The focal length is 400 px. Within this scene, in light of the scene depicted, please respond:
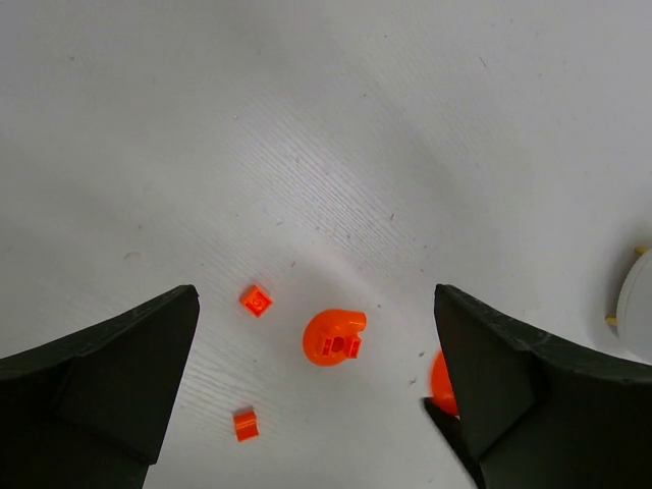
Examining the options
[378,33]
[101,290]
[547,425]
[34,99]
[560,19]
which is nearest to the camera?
[547,425]

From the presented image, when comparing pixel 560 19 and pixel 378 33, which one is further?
pixel 560 19

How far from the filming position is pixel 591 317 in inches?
17.91

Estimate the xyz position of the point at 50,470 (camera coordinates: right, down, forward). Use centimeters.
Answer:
(-5.3, 4.2, 7.5)

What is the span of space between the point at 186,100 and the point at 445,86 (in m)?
0.195

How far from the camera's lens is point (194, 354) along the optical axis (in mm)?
271

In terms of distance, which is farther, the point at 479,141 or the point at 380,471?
the point at 380,471

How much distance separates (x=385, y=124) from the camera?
29.6 centimetres

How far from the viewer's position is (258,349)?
290 millimetres

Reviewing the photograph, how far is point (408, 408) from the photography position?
363 mm

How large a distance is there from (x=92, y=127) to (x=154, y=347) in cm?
16.5

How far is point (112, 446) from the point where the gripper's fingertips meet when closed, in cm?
7.8

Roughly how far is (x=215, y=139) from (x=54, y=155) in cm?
8.8

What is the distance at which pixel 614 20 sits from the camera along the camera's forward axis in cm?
37.4

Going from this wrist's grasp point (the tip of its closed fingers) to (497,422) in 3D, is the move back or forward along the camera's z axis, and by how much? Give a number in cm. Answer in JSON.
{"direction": "back", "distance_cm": 5.4}

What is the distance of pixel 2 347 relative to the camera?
224mm

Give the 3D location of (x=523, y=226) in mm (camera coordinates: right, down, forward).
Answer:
(185, -22, 378)

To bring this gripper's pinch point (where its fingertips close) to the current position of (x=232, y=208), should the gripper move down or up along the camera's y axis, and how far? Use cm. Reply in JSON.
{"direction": "up", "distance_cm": 4.4}

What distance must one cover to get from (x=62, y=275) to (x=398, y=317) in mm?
243

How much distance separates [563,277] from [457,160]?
0.197 m

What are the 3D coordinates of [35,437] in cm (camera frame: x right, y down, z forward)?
(-5.2, 3.3, 6.9)

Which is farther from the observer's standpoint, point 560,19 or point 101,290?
point 560,19

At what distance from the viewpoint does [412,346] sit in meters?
0.351

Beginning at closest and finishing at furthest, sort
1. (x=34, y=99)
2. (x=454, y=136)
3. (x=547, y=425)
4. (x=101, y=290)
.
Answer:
(x=547, y=425), (x=34, y=99), (x=101, y=290), (x=454, y=136)

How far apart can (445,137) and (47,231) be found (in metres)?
0.283

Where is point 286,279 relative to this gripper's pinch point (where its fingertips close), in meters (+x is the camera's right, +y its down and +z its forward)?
(-0.025, 0.005, 0.139)

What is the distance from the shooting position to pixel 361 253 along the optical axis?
31.0 cm
